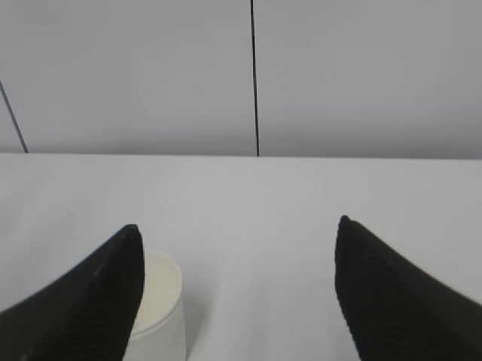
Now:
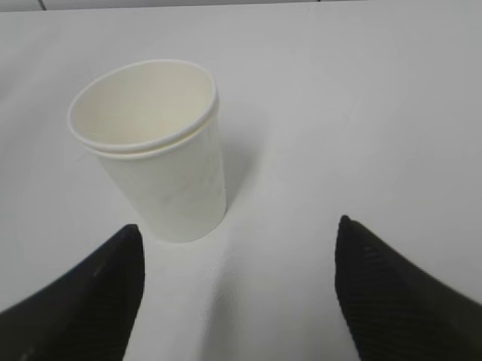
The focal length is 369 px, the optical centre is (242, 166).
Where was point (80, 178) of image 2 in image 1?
hidden
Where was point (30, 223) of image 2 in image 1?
out of view
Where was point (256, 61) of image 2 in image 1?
[209, 214]
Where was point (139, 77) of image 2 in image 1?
hidden
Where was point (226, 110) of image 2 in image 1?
[186, 261]
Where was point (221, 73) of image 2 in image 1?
[182, 225]
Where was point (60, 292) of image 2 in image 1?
on the gripper
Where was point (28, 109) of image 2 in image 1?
[17, 261]
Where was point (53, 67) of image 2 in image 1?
[37, 217]
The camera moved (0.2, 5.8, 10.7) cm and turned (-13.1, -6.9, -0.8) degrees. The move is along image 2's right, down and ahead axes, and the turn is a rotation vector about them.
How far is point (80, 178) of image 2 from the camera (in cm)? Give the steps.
Match in image 1: hidden, so can't triangulate
Depth: about 28.1 cm
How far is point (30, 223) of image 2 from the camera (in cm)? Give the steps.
Match in image 1: out of view, so can't triangulate
Depth: about 25.5 cm
